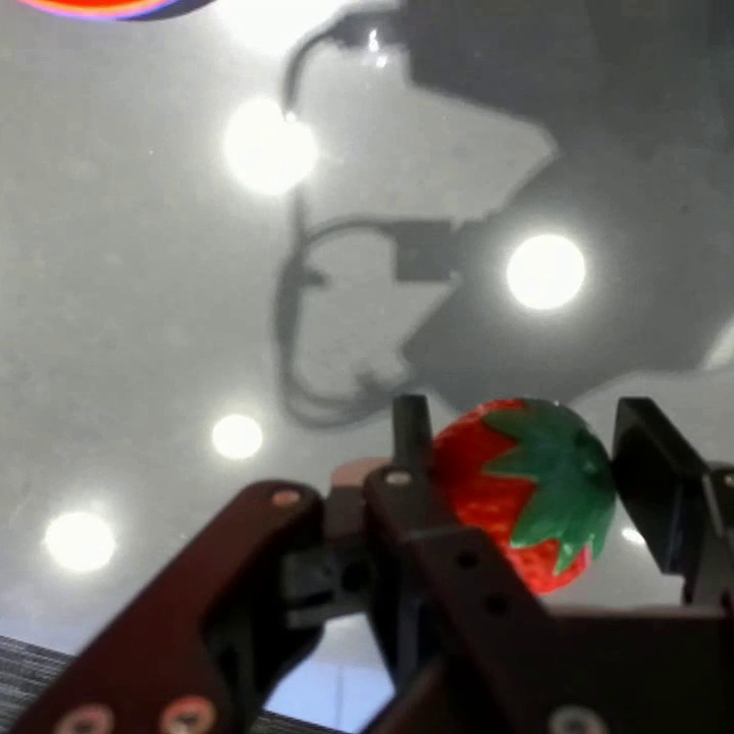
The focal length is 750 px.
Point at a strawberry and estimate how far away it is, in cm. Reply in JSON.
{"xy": [521, 462], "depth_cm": 15.2}
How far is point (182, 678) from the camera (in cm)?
8.2
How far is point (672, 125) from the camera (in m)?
0.351
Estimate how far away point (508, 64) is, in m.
0.339
